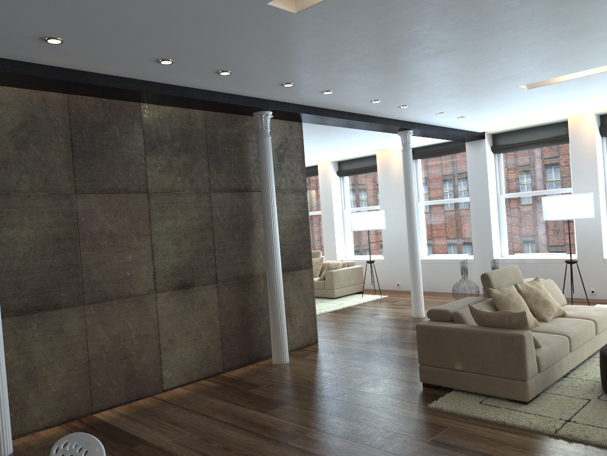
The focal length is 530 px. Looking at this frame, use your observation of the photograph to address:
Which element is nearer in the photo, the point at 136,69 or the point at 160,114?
the point at 136,69

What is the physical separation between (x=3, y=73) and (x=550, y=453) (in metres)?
4.72

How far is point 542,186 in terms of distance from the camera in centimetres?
939

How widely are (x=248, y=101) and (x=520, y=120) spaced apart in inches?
200

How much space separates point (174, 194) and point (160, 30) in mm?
2108

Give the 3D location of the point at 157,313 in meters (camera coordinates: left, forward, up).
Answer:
(1.46, 5.27, -0.86)

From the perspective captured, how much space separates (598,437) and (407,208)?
4959mm

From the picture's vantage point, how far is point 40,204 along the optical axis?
4524 mm

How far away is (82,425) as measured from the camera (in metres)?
4.52

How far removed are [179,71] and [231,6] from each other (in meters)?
1.43

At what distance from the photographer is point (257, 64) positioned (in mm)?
4579

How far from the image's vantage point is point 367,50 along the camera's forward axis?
4412 millimetres

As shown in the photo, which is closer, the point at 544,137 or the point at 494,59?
the point at 494,59

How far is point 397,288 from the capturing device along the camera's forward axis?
11257 mm

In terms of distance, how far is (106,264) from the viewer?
4917 mm

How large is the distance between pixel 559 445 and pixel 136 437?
122 inches

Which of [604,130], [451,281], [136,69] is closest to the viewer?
[136,69]

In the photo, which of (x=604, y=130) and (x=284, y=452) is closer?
(x=284, y=452)

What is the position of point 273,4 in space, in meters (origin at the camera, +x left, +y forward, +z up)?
(0.19, 3.39, 1.44)

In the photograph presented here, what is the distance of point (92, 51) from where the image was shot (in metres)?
3.98

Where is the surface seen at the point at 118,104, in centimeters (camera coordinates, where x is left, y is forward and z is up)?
(179, 507, 119)

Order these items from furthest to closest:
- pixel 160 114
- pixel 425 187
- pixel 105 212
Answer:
pixel 425 187 → pixel 160 114 → pixel 105 212

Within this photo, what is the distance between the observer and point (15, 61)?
404 cm
